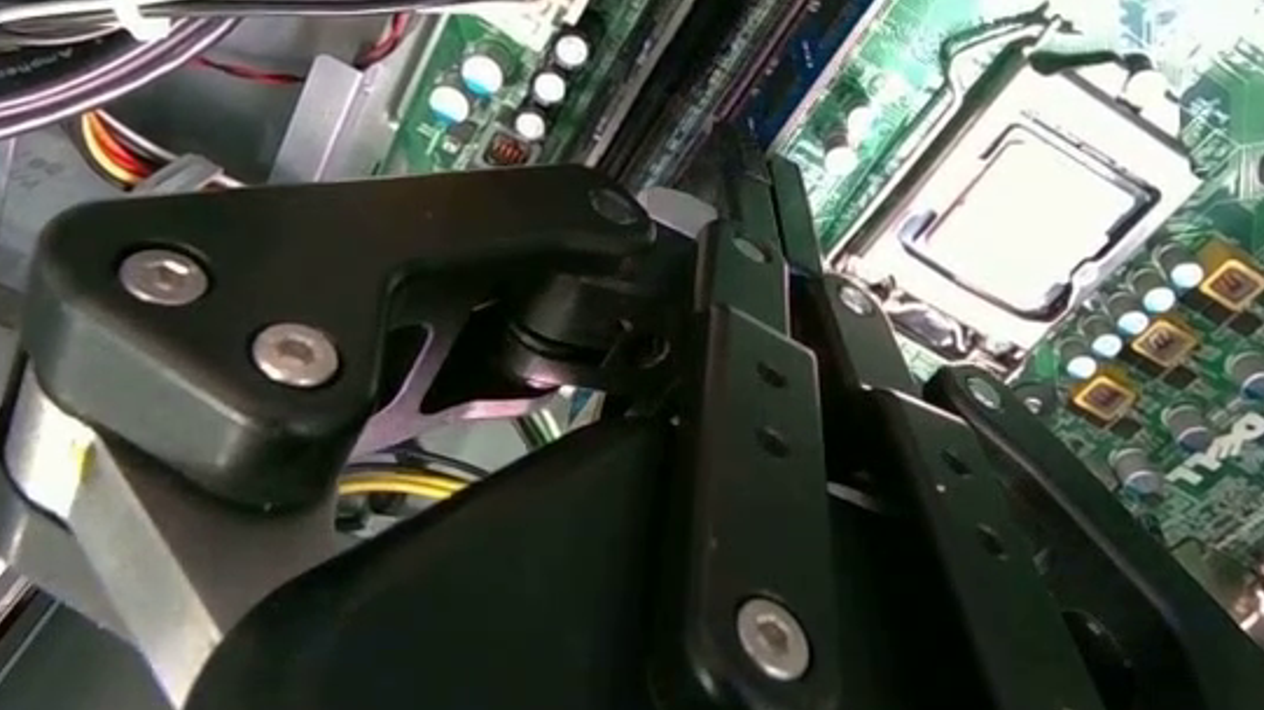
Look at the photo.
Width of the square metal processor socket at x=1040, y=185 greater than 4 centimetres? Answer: Yes.
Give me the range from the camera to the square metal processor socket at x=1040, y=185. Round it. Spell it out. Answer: Eighteen centimetres.
